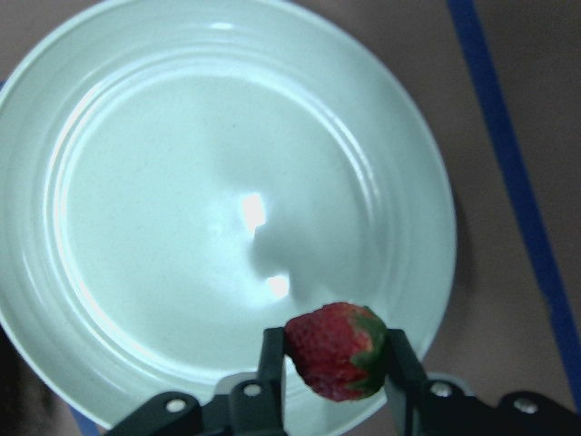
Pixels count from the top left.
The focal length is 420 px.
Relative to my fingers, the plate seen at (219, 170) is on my left.
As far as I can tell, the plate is 188mm from the camera.
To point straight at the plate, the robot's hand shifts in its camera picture up.
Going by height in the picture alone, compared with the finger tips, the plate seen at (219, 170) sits higher.
